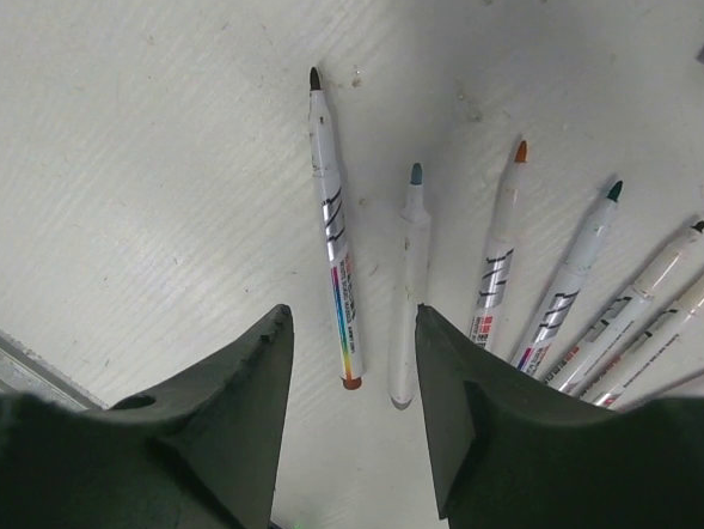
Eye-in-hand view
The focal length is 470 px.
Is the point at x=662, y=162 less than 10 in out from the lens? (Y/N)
Y.
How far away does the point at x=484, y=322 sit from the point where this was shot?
186 mm.
